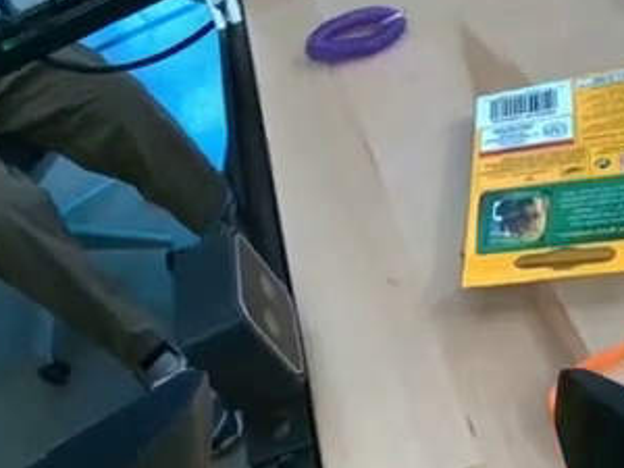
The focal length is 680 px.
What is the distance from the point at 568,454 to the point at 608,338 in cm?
12.9

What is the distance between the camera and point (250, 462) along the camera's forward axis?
0.748ft

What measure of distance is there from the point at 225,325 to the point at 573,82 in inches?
7.41

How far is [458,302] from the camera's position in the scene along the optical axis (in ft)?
0.81

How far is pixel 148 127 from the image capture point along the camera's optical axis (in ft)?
4.38

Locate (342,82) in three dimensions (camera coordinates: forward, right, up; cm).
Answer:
(38.6, 1.8, 8.6)

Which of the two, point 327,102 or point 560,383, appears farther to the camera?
point 327,102

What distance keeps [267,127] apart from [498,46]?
0.431 feet

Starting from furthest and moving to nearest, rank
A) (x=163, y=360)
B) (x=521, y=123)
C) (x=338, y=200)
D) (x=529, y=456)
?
(x=163, y=360) > (x=338, y=200) > (x=521, y=123) > (x=529, y=456)

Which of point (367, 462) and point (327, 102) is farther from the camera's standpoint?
point (327, 102)

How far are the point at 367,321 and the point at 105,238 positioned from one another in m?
1.58

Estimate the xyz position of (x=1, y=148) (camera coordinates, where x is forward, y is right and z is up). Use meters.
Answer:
(1.301, -0.590, 0.161)

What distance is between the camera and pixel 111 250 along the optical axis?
1749 mm

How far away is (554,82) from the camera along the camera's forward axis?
0.973 ft

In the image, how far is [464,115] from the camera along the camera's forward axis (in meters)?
0.32

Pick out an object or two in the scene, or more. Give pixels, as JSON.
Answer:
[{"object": "cool blue glow", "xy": [200, 88]}]

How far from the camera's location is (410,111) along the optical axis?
34.2cm

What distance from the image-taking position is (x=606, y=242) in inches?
8.91
